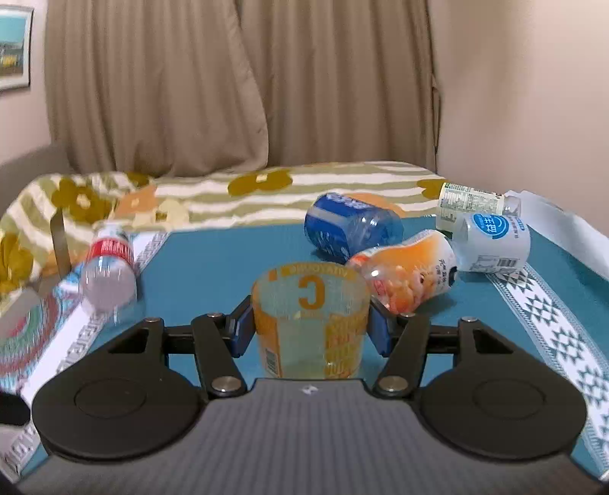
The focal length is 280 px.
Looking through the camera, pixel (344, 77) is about 1276 mm away.
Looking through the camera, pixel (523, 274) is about 243 mm away.
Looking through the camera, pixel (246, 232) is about 382 mm away.
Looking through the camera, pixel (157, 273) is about 299 mm away.
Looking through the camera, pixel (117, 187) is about 1212 mm away.
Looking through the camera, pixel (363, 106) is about 1347 mm away.
